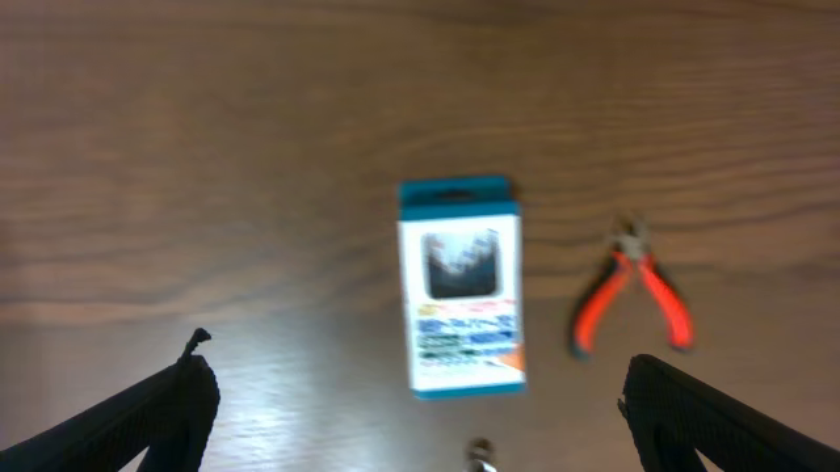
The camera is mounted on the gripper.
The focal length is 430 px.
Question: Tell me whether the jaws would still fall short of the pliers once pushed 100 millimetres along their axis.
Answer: yes

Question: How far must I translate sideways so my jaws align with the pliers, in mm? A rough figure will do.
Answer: right: 152

